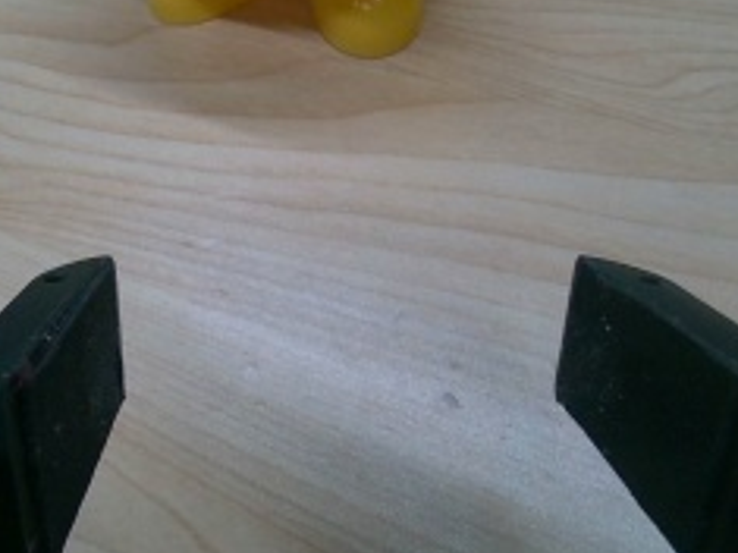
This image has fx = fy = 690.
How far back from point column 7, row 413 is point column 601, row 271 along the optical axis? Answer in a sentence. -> Behind point column 7, row 413, at a greater camera distance, sits point column 601, row 271, by 34 millimeters.
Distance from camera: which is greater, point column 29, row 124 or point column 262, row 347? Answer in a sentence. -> Between point column 29, row 124 and point column 262, row 347, the object deeper in the scene is point column 29, row 124.
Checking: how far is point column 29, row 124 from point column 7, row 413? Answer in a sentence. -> As the crow flies, point column 29, row 124 to point column 7, row 413 is 150 millimeters.
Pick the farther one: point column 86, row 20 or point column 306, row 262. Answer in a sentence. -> Seen from the camera, of point column 86, row 20 and point column 306, row 262 the further one is point column 86, row 20.
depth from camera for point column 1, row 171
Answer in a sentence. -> The estimated depth of point column 1, row 171 from the camera is 176 millimeters.
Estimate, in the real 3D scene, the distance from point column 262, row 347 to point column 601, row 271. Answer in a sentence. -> The actual distance between point column 262, row 347 and point column 601, row 271 is close to 76 millimeters.
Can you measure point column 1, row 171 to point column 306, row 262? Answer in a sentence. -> The distance of point column 1, row 171 from point column 306, row 262 is about 91 millimeters.
